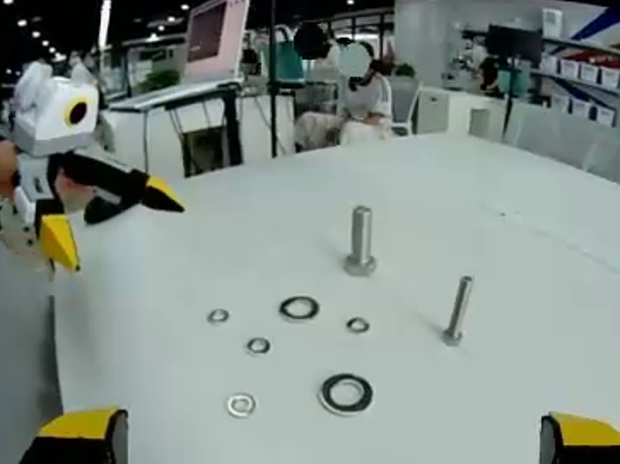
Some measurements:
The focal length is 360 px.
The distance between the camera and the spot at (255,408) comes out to 0.22 m.
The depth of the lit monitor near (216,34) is 0.83 m.
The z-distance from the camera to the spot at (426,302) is 0.31 m.
